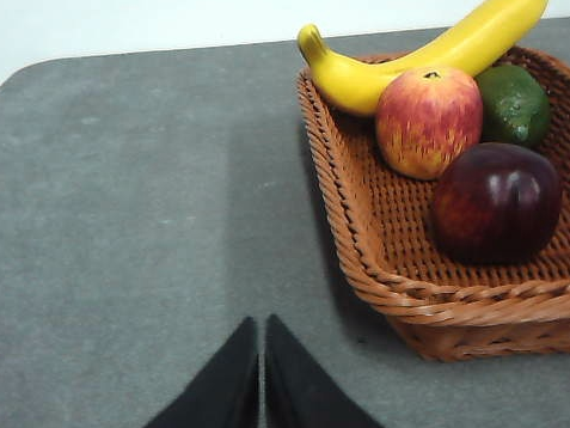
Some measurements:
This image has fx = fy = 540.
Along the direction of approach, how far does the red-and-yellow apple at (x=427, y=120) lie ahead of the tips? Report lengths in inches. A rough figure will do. 9 inches
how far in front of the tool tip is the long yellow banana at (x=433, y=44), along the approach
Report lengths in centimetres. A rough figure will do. 32 centimetres
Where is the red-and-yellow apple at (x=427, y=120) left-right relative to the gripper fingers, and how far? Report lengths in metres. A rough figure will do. right by 0.10 metres
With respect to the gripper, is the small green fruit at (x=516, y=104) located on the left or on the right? right
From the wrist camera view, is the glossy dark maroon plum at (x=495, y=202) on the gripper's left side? no
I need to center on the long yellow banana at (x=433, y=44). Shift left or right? right
